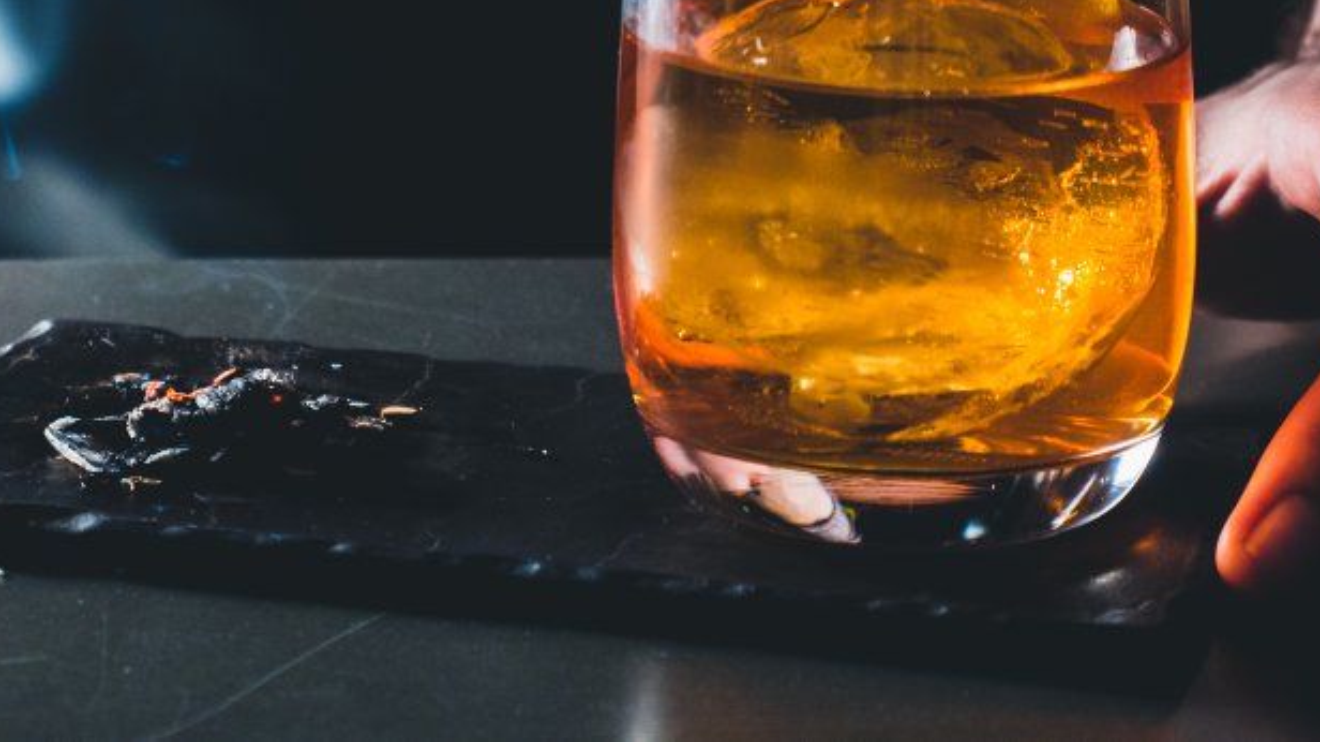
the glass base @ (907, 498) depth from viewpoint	0.440 meters.
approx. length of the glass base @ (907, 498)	0.064 meters.
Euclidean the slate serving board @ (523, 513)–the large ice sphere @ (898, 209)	0.076 meters.
